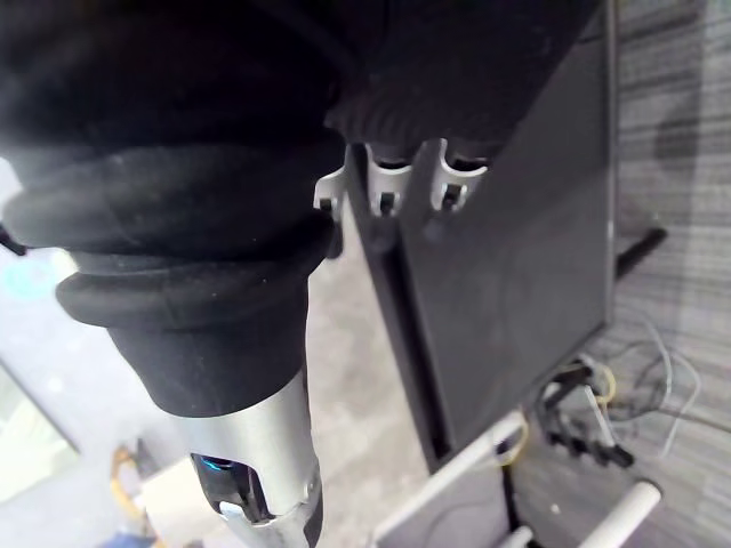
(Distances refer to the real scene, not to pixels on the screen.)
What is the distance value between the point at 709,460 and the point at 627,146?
70.9 centimetres

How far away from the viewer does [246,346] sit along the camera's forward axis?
2.54 inches

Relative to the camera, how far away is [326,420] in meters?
0.33

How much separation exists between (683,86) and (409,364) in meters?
0.57

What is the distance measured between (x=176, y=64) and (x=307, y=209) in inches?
1.19

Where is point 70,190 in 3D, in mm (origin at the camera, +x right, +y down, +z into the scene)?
(-38, -13, 45)

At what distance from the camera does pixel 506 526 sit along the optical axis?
143.6 cm

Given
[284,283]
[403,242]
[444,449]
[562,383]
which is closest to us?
[284,283]

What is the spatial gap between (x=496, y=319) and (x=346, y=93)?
41.4 cm

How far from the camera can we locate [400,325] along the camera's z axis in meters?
0.35

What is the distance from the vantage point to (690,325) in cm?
63.3

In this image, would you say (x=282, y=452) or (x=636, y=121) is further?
(x=636, y=121)

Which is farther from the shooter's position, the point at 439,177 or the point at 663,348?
the point at 663,348

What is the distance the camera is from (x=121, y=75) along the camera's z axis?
0.04m

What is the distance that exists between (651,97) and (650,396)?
636 mm

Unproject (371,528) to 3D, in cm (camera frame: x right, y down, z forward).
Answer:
(1.6, 27.8, 38.8)

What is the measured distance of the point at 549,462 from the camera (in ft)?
3.89

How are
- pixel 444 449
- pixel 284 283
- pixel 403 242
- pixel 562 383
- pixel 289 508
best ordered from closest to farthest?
pixel 284 283 < pixel 289 508 < pixel 403 242 < pixel 444 449 < pixel 562 383

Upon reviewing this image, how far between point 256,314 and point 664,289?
83.4 cm

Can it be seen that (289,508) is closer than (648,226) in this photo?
Yes

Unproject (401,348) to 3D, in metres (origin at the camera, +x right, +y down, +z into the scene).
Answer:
(0.046, 0.066, 0.356)

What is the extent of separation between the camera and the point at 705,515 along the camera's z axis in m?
0.79

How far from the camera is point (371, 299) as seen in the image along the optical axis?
0.32 m
